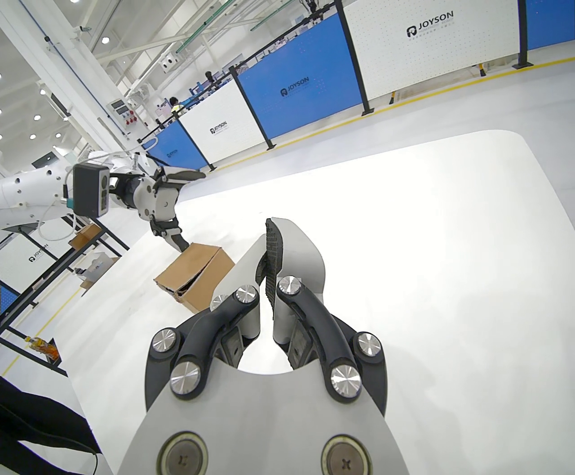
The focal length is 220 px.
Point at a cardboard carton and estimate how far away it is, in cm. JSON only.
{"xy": [192, 277], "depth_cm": 28.5}
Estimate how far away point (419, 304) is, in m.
0.195
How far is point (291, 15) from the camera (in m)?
3.263
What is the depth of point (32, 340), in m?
1.023
